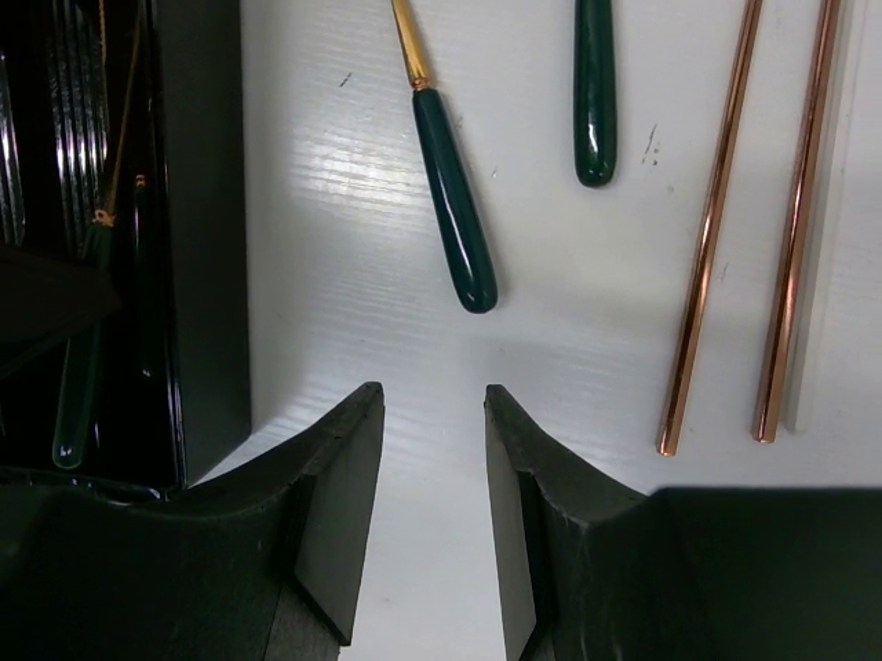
Does nudging the copper chopstick @ (776,358) on its right side, as the camera sees it, move it closer or farther, relative to the green-handled gold knife @ (470,262)?
Options: closer | farther
-> closer
From the camera's perspective, if the gripper moves sideways to knock the copper chopstick @ (776,358) aside, is the gripper side closest to the copper chopstick @ (776,358) its right or left?
Options: right | left
-> right
